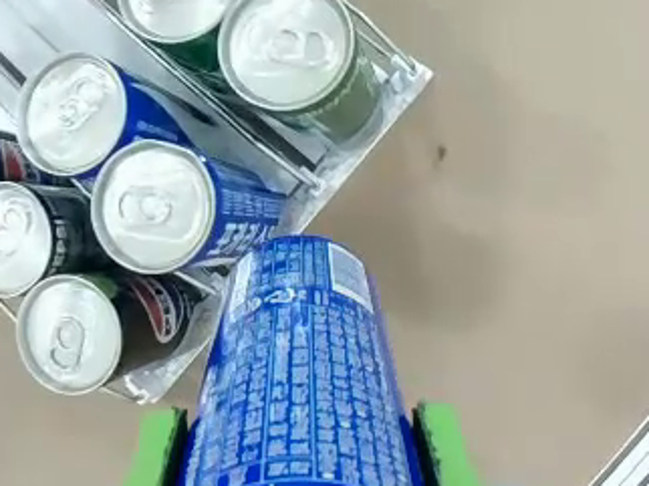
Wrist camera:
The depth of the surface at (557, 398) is 38.6 cm.
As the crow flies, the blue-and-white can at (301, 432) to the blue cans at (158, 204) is 17.3 cm.
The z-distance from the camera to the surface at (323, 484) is 10.6 cm.
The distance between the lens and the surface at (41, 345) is 30.2 cm.
